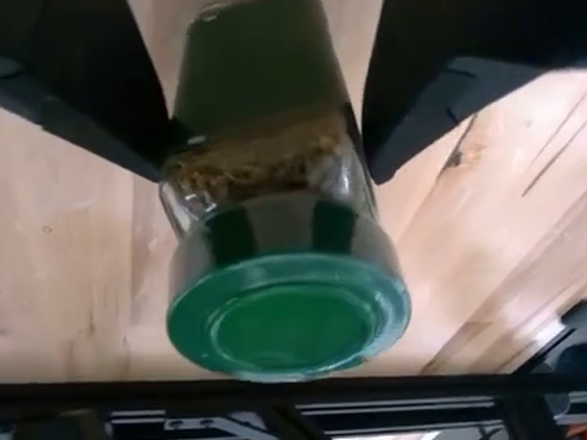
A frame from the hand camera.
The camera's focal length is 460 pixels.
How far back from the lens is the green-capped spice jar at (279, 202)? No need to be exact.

Around 77mm.

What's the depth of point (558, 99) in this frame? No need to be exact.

The camera is 186mm from point (558, 99).

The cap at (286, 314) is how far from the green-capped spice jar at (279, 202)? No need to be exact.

I'd say 20mm.

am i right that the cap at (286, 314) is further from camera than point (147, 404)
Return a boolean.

False

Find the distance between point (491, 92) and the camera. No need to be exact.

Roughly 64mm from the viewpoint.

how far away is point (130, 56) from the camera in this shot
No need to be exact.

Point (130, 56) sits about 89mm away.

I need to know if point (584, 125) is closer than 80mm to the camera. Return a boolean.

False

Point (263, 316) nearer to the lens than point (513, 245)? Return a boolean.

True

